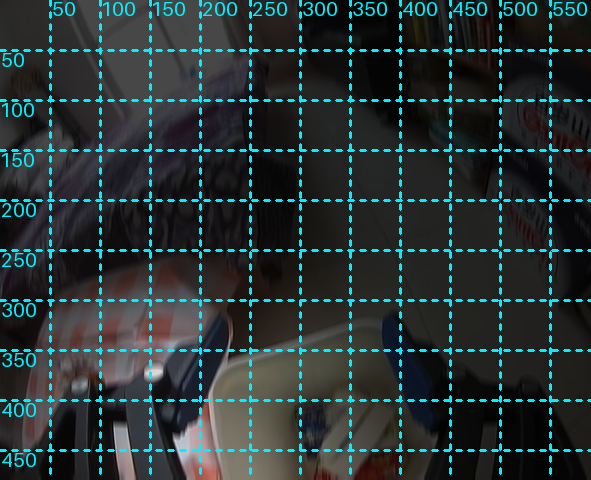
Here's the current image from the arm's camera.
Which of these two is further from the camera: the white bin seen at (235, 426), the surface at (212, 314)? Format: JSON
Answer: {"estimate": "surface at (212, 314)"}
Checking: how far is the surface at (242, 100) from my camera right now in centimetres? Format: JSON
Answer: {"estimate_cm": 67.2}
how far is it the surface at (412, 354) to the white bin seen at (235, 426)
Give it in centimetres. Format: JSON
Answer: {"estimate_cm": 28.5}
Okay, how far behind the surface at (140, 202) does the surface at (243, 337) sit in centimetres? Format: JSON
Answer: {"estimate_cm": 13.1}
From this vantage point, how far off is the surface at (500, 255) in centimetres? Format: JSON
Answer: {"estimate_cm": 52.5}
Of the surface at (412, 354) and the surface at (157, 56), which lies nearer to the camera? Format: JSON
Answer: {"estimate": "surface at (412, 354)"}
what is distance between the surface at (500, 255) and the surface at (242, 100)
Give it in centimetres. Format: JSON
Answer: {"estimate_cm": 77.4}
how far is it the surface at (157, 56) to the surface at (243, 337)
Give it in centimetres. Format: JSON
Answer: {"estimate_cm": 250.6}
